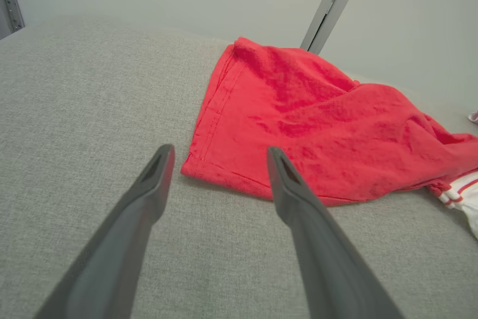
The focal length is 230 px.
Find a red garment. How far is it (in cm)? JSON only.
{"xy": [367, 149], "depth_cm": 22.8}
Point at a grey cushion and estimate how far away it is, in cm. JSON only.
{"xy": [41, 126], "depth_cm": 20.5}
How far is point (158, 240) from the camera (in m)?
0.167
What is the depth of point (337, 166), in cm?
22.0
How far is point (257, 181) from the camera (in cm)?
20.4
